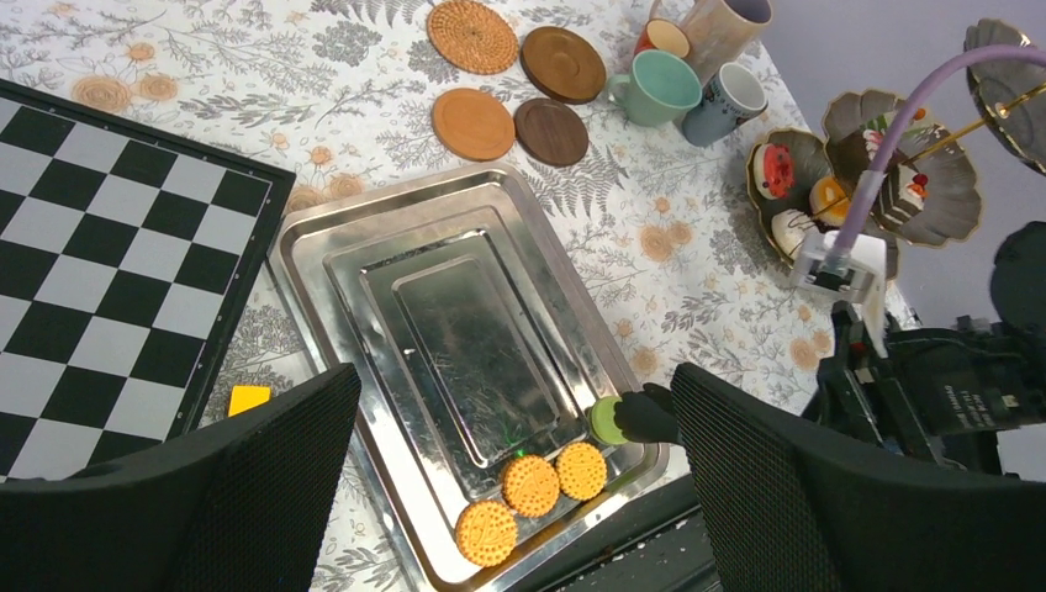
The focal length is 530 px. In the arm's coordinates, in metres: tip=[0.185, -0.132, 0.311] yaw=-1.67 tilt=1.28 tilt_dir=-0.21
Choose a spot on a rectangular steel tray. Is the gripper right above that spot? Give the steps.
Rectangular steel tray: pixel (433, 292)
Where the gripper would land: (383, 464)
Gap right in the picture ≈ 0.029 m
Gap up in the picture ≈ 0.149 m
Picture right, in the arm's axes = (cos(yaw), sin(yaw)) = (cos(-1.67), sin(-1.67)) = (-0.099, -0.995)
Picture up, in the arm's axes = (-sin(yaw), cos(yaw)) = (0.995, -0.099)
Move = gap right * picture right + gap up * picture up = 0.029 * (-0.099, -0.995) + 0.149 * (0.995, -0.099) = (0.145, -0.044) m
New position = tip + move = (0.185, -0.132) + (0.145, -0.044) = (0.330, -0.176) m
Distance to move = sqrt(0.145^2 + (-0.044)^2) = 0.152 m
Lined up (within 0.02 m)? 0.152 >= 0.02, so no
